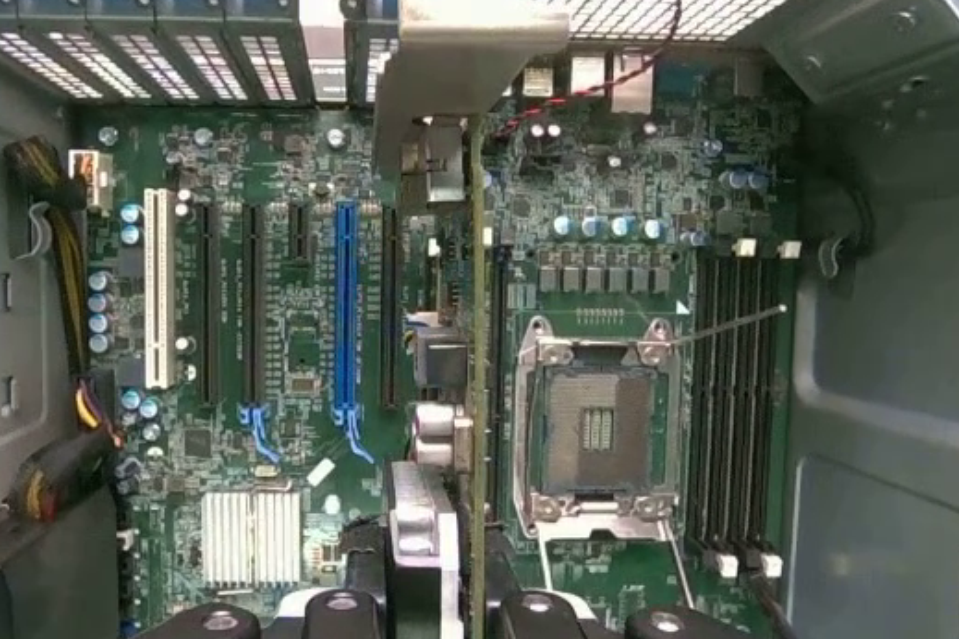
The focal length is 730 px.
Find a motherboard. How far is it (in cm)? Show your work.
Pixel: (278, 309)
Edge pixels: (90, 349), (789, 345)
Size in the image = √((789 − 90)² + (349 − 345)²) = 699 px
Physical size ≈ 31.8 cm
Distance from the camera = focal length × physical size / size in the image = 730 × 31.8 / 699 = 33.2 cm
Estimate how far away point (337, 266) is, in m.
0.325
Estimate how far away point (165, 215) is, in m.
0.310
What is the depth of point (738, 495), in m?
0.336
